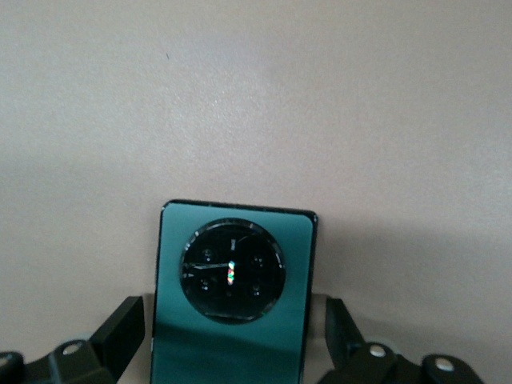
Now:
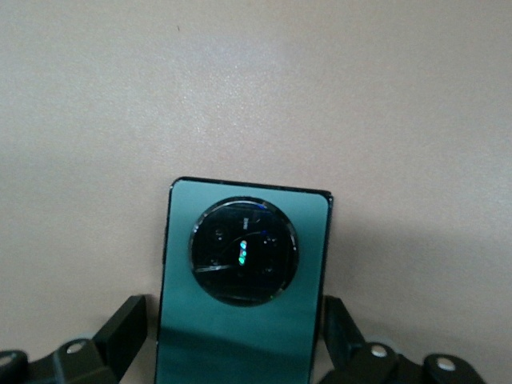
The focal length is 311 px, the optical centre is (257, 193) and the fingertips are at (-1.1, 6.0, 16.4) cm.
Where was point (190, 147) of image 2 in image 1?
[181, 170]
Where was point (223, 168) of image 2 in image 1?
[213, 189]
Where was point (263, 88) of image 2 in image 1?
[249, 112]
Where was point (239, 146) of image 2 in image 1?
[228, 168]
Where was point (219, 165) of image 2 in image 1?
[209, 186]
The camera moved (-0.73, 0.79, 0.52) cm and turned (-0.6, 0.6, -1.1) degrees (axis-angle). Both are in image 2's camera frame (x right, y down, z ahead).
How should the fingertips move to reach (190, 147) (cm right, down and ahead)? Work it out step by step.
Match in image 1: (181, 170)
Lens distortion: small
Without the rotation = (181, 170) rotated by (0.6, -0.6, 1.1) degrees = (178, 165)
Parallax in y = 165 - 147 = 18 px
Pixels from centre = 165 - 193 = -28 px
Depth = (focal length × move down - pixels from centre × move ahead) / parallax = (311 × 0.79 - (-28) × 0.52) / 18 = (245.69 - (-14.56)) / 18 = 260.25 / 18 = 14.5 cm
Right of the camera = (x - centre x) × depth / focal length = (190 - 257) × 14.5 / 311 = -3.1 cm
Down from the camera = (y - centre y) × depth / focal length = (147 - 193) × 14.5 / 311 = -2.1 cm
From the fingertips = (right, down, depth) - fingertips = (-3.1, -2.1, 14.5) - (-1.1, 6.0, 16.4) = (-2.0, -8.1, -1.9) cm
Would closing now pinch that exact spot? no
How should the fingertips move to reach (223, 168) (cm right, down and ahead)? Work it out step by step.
Match in image 1: (213, 189)
Lens distortion: small
Without the rotation = (213, 189) rotated by (0.6, -0.6, 1.1) degrees = (210, 185)
Parallax in y = 185 - 168 = 17 px
Pixels from centre = 185 - 193 = -8 px
Depth = (focal length × move down - pixels from centre × move ahead) / parallax = (311 × 0.79 - (-8) × 0.52) / 17 = (245.69 - (-4.16)) / 17 = 249.85 / 17 = 14.7 cm
Right of the camera = (x - centre x) × depth / focal length = (223 - 257) × 14.7 / 311 = -1.6 cm
Down from the camera = (y - centre y) × depth / focal length = (168 - 193) × 14.7 / 311 = -1.2 cm
From the fingertips = (right, down, depth) - fingertips = (-1.6, -1.2, 14.7) - (-1.1, 6.0, 16.4) = (-0.5, -7.2, -1.7) cm
Would closing now pinch that exact spot? no
